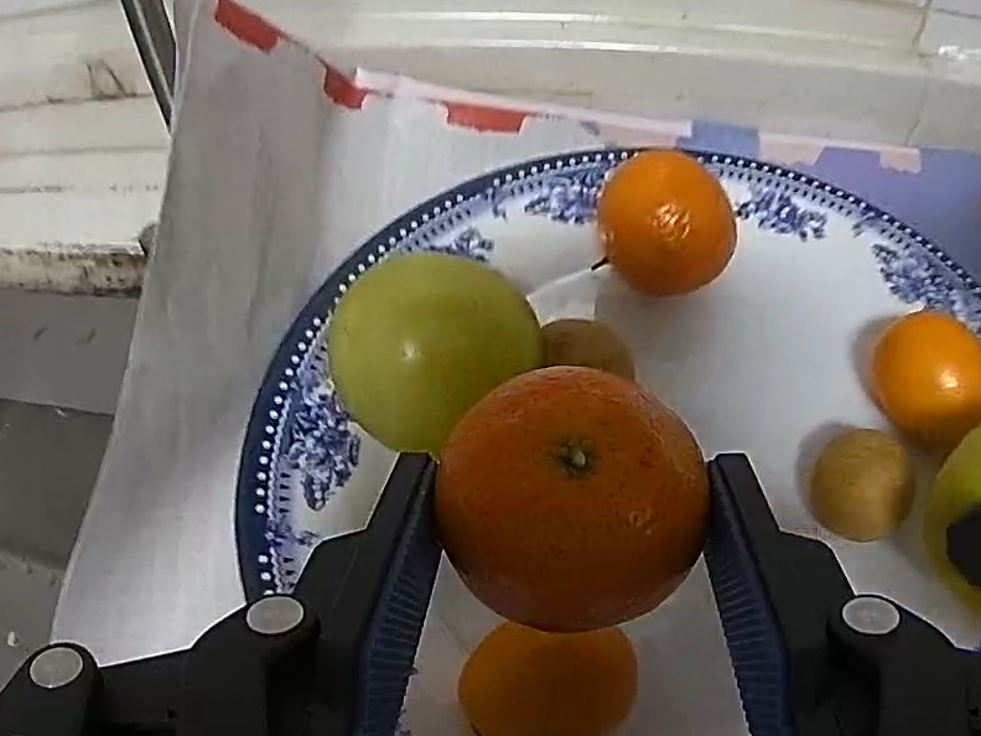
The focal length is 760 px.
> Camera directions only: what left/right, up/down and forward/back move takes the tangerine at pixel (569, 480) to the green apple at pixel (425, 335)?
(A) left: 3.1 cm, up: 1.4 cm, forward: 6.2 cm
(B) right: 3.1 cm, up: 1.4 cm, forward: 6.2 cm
A
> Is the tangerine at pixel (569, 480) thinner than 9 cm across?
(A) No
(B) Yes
B
